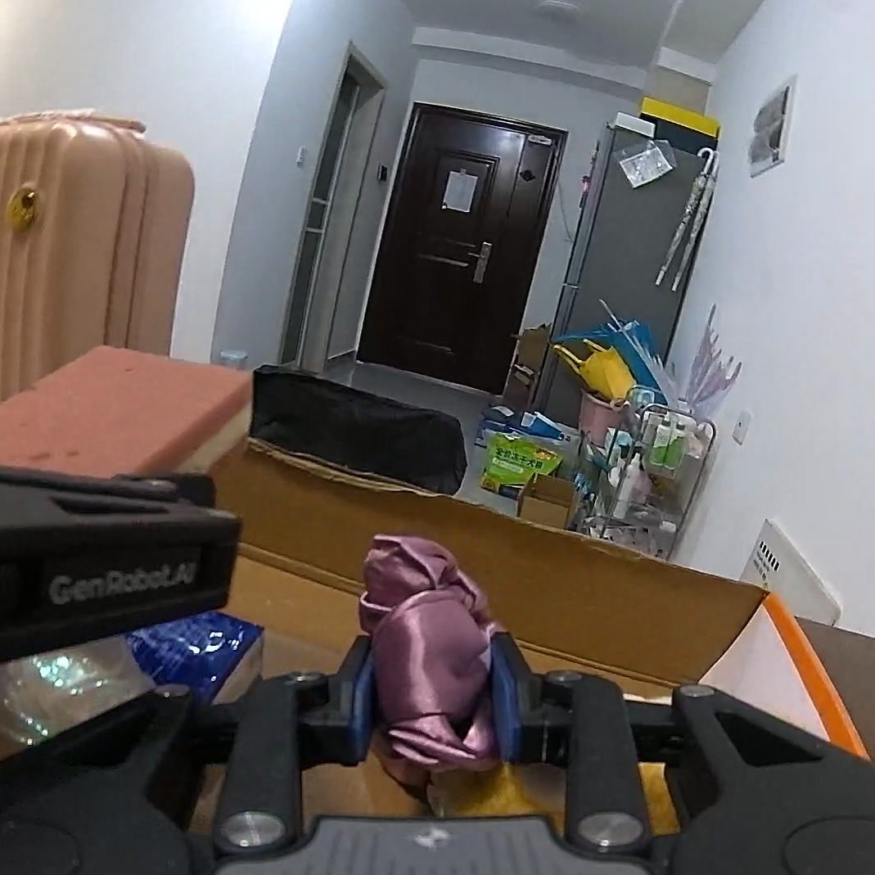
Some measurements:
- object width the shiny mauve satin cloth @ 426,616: 23 millimeters.
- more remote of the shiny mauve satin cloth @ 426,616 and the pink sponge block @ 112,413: The pink sponge block.
